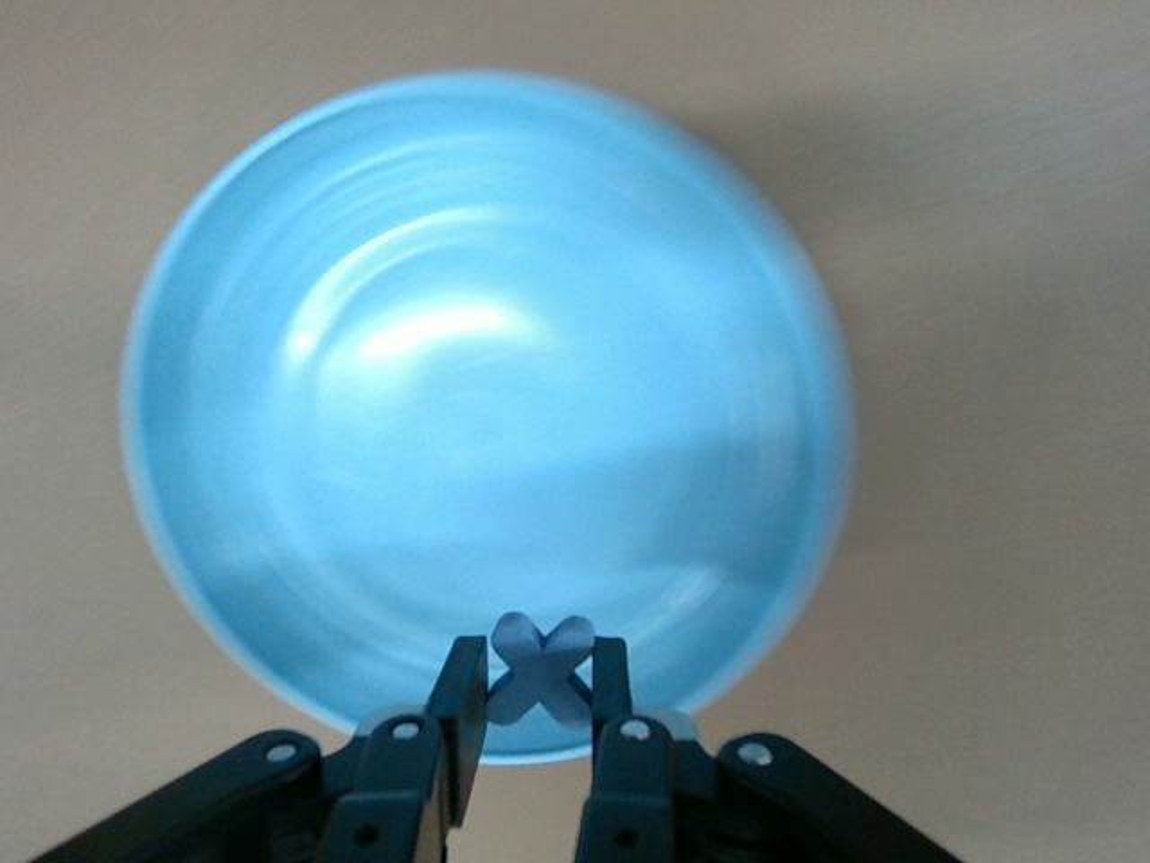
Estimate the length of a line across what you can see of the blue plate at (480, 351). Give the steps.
Physical size ≈ 20.9 cm
Opposite edges: (122, 415), (847, 377)
Size in pixels = √((847 − 122)² + (415 − 377)²) = 726 px
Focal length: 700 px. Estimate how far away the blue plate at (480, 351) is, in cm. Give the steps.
Distance from the camera = focal length × physical size / size in pixels = 700 × 20.9 / 726 = 20.2 cm
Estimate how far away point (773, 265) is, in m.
0.175
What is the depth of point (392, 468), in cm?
21.9
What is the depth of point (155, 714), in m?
0.255
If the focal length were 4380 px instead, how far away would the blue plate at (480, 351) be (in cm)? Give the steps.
Distance from the camera = focal length × physical size / size in pixels = 4380 × 20.9 / 726 = 126.1 cm
